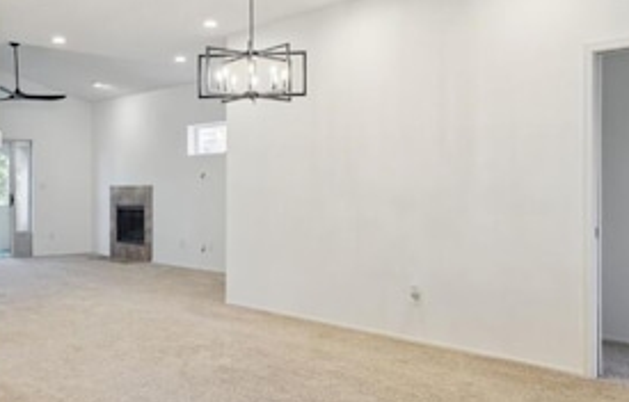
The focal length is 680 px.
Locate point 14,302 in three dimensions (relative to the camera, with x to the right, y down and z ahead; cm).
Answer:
(-303, 102, 654)

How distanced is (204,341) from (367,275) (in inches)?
56.3

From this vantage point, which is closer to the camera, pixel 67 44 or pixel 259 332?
pixel 259 332

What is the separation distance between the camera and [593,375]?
14.7 ft

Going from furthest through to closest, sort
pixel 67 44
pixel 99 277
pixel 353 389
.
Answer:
pixel 99 277, pixel 67 44, pixel 353 389

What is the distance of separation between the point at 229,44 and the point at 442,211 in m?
3.08

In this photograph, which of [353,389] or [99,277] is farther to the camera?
[99,277]

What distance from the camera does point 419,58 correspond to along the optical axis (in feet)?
17.1

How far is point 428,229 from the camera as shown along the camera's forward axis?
5229mm

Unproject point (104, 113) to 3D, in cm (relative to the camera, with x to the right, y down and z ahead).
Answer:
(-373, -156, 1148)

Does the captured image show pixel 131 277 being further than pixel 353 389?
Yes

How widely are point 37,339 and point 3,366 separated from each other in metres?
0.81

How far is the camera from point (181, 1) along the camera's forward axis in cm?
552

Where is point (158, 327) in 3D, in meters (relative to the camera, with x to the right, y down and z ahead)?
(-1.31, 1.05, 5.55)

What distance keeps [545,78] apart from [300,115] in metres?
2.19

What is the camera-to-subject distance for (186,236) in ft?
32.9

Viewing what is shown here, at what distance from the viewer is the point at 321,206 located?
5.96m

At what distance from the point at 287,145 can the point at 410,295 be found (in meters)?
1.80

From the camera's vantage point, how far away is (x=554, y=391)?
4.13 metres

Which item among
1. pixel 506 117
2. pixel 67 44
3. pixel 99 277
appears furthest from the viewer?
pixel 99 277

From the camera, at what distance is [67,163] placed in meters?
11.4

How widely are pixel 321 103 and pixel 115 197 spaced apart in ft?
20.6

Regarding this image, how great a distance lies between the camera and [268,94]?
14.3 ft
